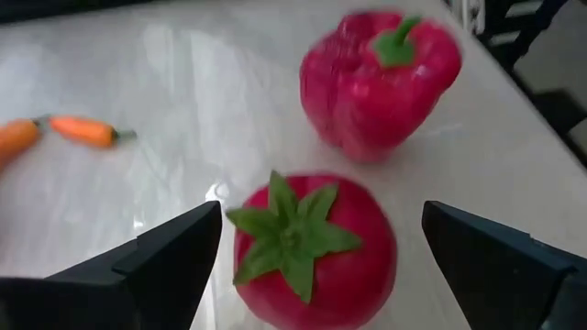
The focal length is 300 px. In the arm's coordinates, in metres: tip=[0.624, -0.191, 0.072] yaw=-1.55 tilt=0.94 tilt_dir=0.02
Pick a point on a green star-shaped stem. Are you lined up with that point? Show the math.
Green star-shaped stem: pixel (316, 247)
Going straight down, the gripper lands at: (323, 219)
Offset right in the image: about -0.003 m
Offset up in the image: about -0.013 m
Image right, in the arm's axes = (cos(yaw), sin(yaw)) = (cos(-1.55), sin(-1.55)) = (0.021, -1.000)
Image up, in the arm's axes = (-sin(yaw), cos(yaw)) = (1.000, 0.021)
Move = offset right * image right + offset up * image up = -0.003 * (0.021, -1.000) + (-0.013) * (1.000, 0.021) = (-0.013, 0.003) m
Target = tip + move = (0.624, -0.191) + (-0.013, 0.003) = (0.611, -0.188) m
Distance to move = sqrt((-0.013)^2 + 0.003^2) = 0.013 m
Lined up (within 0.02 m)? 0.013 < 0.02, so yes
